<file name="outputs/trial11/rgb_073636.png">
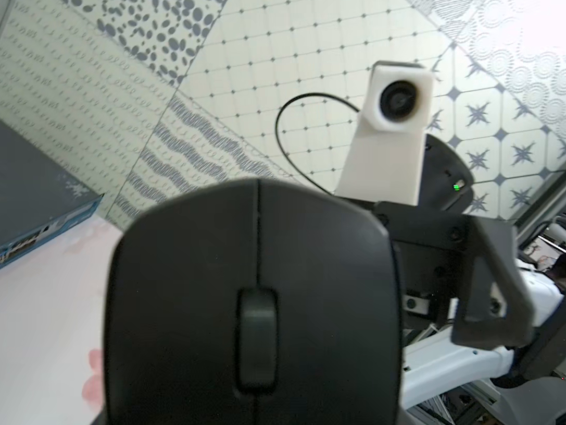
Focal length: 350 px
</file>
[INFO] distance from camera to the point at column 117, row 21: 0.61 m
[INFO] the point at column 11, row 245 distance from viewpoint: 0.41 m
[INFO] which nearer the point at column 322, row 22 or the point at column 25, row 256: the point at column 25, row 256
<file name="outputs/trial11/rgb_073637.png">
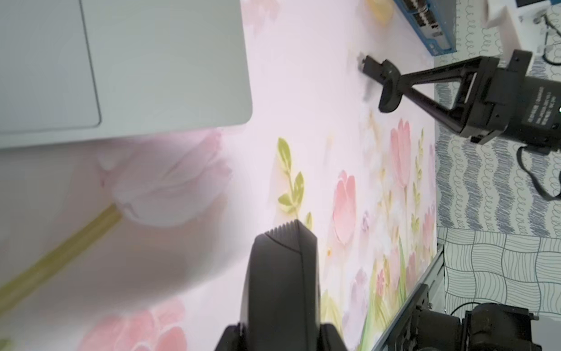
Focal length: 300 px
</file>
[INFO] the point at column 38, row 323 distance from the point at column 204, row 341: 0.08 m
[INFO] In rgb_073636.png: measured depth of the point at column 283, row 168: 0.70 m
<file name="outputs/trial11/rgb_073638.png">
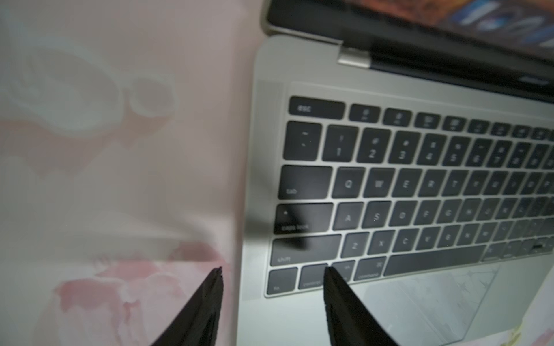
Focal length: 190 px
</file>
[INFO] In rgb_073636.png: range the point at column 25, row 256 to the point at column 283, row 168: 0.45 m
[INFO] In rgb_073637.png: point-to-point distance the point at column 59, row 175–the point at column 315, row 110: 0.19 m
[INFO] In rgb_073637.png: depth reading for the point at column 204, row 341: 0.17 m
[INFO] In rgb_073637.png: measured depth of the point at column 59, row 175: 0.11 m
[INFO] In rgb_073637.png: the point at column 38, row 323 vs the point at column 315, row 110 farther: the point at column 315, row 110
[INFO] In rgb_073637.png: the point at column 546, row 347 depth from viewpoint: 0.36 m
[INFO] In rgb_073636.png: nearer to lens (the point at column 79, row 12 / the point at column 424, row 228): the point at column 424, row 228
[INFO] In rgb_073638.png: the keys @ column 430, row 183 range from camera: 0.11 m
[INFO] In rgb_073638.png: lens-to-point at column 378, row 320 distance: 0.14 m
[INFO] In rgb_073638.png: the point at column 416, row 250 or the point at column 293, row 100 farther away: the point at column 416, row 250
